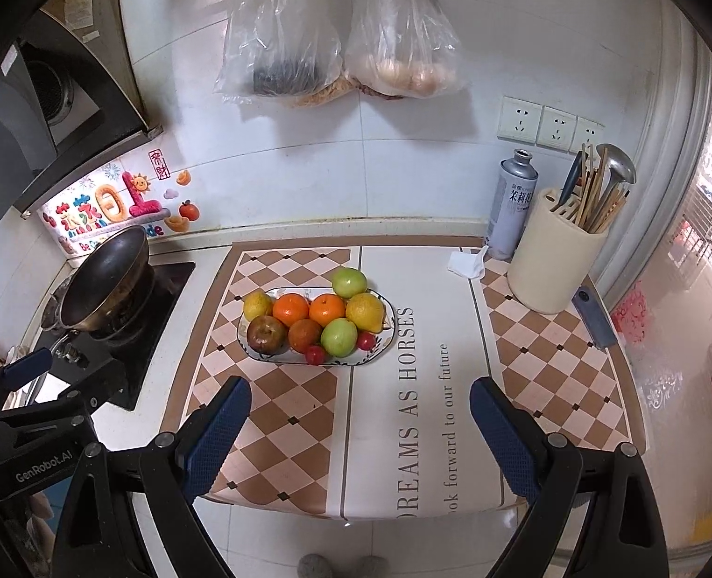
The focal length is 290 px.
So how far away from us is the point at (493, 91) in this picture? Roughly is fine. 15 inches.
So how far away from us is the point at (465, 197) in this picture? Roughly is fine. 23 inches.
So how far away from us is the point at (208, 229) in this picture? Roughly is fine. 26 inches.
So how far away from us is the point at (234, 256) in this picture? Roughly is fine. 26 inches.
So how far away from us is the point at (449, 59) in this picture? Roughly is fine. 12 inches.
